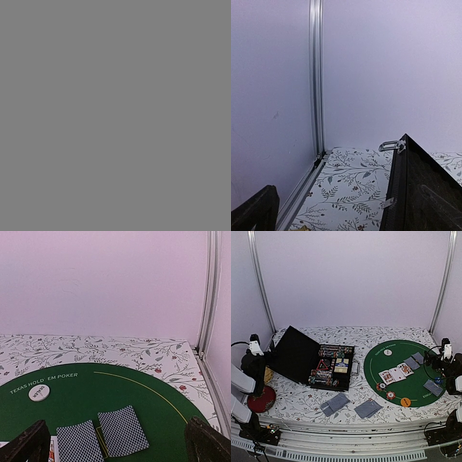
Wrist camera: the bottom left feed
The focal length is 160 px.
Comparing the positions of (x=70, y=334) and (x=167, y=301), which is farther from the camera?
(x=70, y=334)

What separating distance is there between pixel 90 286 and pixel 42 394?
32.6 centimetres

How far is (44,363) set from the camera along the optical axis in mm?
408

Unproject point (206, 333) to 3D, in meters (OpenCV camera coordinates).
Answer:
(0.272, -0.039, 0.438)

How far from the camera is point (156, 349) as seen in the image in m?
0.446

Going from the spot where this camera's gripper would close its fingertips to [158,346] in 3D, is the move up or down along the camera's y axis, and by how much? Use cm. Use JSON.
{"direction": "up", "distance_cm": 5.2}

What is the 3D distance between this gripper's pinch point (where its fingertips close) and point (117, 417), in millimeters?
176

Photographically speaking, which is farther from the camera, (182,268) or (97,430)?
(182,268)

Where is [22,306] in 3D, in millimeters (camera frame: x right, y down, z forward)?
(-341, -147, 527)

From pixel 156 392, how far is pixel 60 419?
18.5 cm

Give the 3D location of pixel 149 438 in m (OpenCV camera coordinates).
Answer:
(0.051, 0.138, 0.217)

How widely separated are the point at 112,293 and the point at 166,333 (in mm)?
205

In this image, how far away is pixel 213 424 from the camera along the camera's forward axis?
0.221 metres

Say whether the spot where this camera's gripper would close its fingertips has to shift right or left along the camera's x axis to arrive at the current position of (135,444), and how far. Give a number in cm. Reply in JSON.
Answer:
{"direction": "right", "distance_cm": 2.8}

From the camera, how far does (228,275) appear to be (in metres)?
0.299

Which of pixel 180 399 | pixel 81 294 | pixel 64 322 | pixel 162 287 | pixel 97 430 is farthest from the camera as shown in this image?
pixel 64 322

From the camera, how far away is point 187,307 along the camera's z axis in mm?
438

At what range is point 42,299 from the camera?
1.650 ft

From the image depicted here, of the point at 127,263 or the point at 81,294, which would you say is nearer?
the point at 127,263

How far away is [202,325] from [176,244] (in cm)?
24.3

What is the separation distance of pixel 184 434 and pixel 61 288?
1.622 ft

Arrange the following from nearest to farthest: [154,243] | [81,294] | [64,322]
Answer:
1. [154,243]
2. [81,294]
3. [64,322]

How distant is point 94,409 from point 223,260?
1.493 ft

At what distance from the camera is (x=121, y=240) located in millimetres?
381

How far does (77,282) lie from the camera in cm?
45.9

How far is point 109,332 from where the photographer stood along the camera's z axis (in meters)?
0.522

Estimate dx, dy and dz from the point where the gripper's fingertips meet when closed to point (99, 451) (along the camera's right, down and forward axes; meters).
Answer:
(-0.023, 0.093, 0.100)
